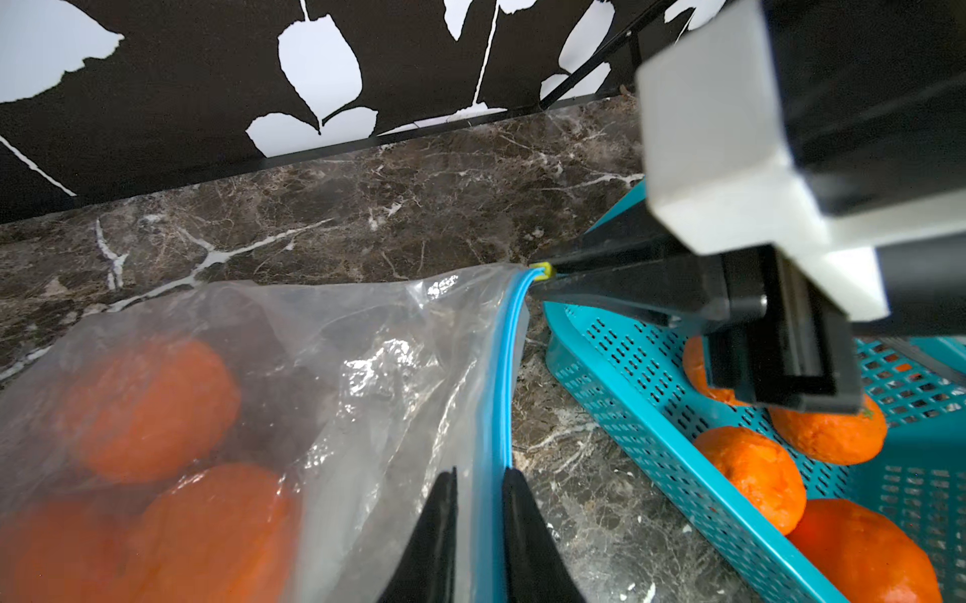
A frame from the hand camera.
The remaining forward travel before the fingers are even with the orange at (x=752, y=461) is 10.1 cm.
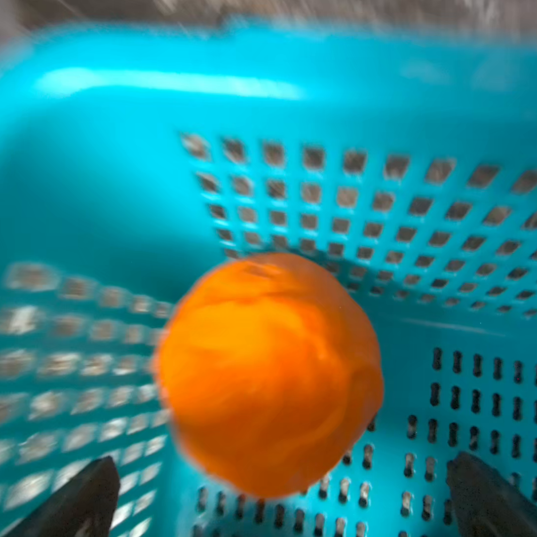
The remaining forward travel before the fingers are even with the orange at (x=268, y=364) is 0.9 cm.
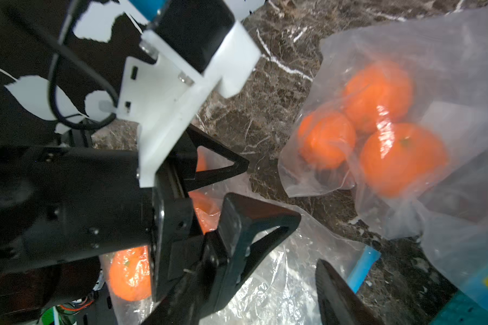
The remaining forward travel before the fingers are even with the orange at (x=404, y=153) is 10.6 cm.
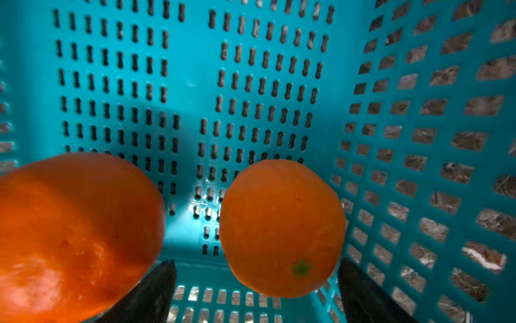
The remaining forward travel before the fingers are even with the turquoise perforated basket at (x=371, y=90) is 5.4 cm.
